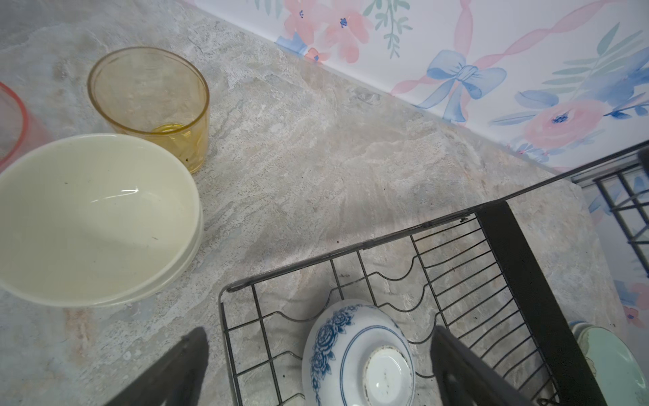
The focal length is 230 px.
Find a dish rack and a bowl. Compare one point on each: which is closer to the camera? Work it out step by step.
Dish rack: at (451, 272), depth ≈ 35.0 cm
Bowl: at (102, 213), depth ≈ 18.4 cm
Comparison: 18.4 < 35.0
Answer: bowl
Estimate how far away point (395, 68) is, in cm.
41.5
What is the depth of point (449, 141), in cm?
45.5
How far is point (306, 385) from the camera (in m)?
0.198
